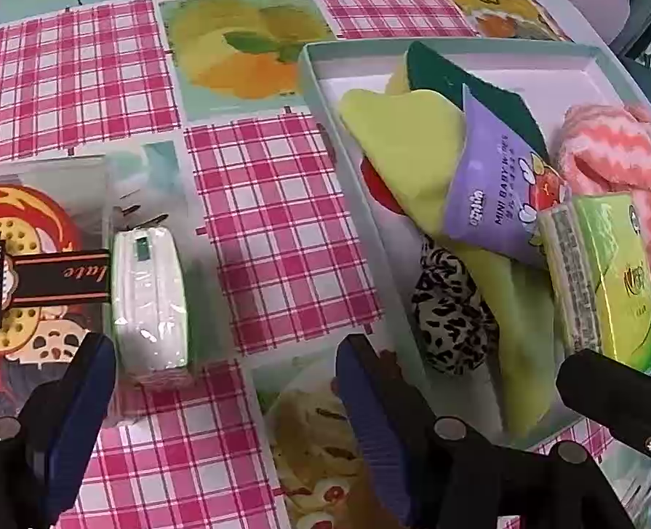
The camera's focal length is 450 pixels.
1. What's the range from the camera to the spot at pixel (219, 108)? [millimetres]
The camera is 235 millimetres from the spot at pixel (219, 108).
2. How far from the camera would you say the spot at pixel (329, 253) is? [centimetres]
About 21.9 centimetres.
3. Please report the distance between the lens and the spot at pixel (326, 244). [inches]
Estimated at 8.7 inches.
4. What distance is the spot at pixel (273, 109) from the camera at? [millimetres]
Looks like 244 millimetres.
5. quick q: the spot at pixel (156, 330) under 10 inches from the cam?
yes
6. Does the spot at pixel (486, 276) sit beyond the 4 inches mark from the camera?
yes
